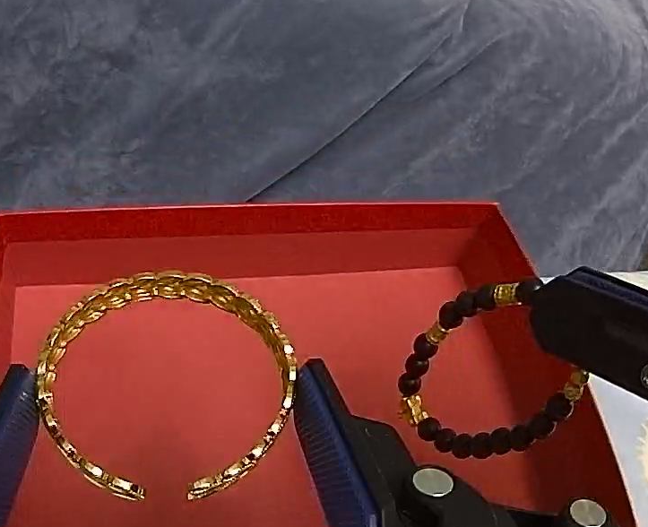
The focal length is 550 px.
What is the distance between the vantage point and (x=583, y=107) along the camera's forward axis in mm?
790

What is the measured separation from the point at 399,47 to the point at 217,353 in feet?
1.743

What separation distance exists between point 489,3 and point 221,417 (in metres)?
0.683

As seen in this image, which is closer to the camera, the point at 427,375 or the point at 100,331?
the point at 100,331

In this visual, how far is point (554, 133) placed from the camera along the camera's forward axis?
792 millimetres

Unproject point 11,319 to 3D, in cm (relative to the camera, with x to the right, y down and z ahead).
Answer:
(-13.1, 2.5, 20.7)

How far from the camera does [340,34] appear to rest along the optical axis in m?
0.616

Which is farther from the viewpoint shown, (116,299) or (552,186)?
(552,186)

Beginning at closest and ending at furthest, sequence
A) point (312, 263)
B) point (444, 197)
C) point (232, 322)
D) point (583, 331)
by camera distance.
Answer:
point (583, 331)
point (232, 322)
point (312, 263)
point (444, 197)

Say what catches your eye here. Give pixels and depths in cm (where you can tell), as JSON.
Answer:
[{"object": "bead bracelet", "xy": [482, 441]}, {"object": "gold woven cuff bangle", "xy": [168, 287]}, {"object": "open red box", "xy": [239, 220], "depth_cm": 23.3}]

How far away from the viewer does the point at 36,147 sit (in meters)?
0.578

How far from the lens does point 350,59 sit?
636 mm

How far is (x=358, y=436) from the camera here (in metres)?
0.095

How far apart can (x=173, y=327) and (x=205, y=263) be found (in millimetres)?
32

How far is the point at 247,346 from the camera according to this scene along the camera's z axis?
242 millimetres

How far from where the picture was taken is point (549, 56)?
0.727 meters

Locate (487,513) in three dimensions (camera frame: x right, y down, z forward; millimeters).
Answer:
(27, 37, 77)

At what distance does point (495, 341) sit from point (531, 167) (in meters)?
0.603
